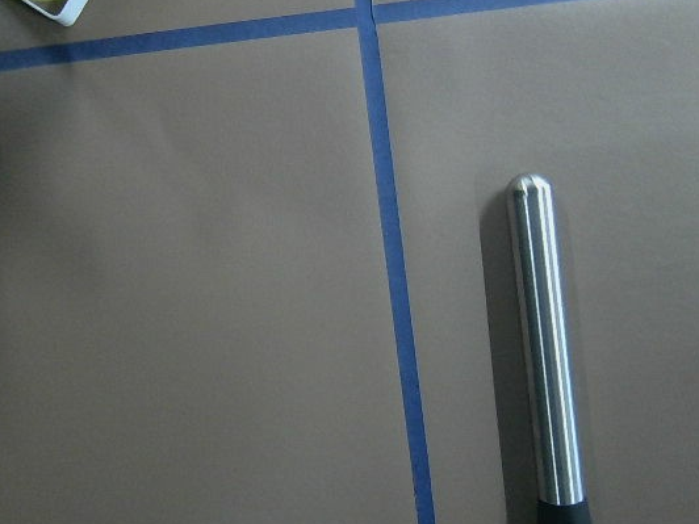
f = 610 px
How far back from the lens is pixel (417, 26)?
Approximately 32.0 centimeters.
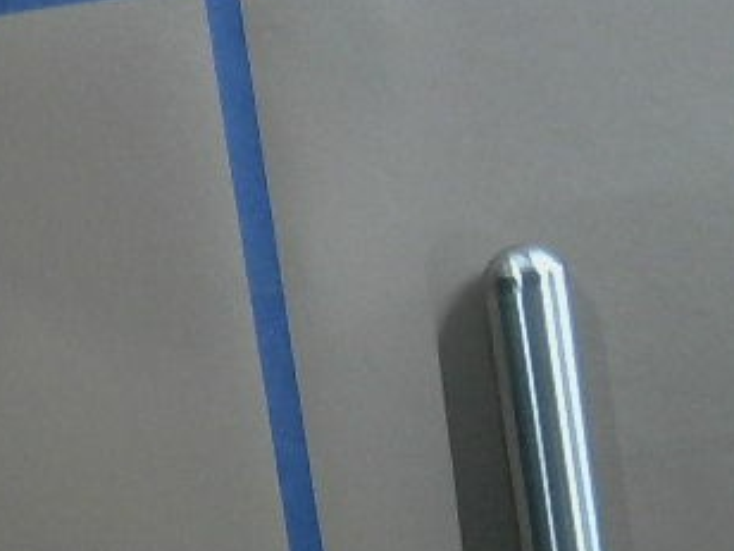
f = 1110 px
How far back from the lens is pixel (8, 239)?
Approximately 31.5 centimeters.
